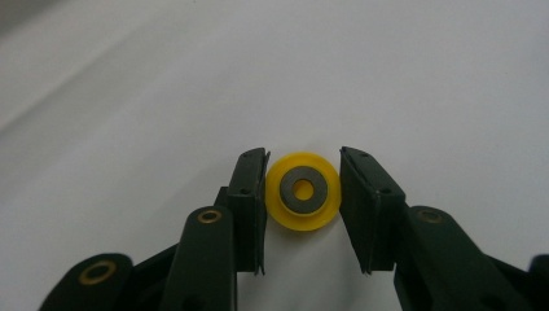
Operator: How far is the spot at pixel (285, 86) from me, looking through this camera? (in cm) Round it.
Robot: 14
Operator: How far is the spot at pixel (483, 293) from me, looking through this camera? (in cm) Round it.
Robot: 5
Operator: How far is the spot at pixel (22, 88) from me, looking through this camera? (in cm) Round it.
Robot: 14
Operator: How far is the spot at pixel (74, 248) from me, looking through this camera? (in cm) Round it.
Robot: 11
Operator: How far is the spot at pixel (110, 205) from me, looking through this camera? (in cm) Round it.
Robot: 12
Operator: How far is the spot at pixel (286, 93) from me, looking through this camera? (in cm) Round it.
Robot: 14
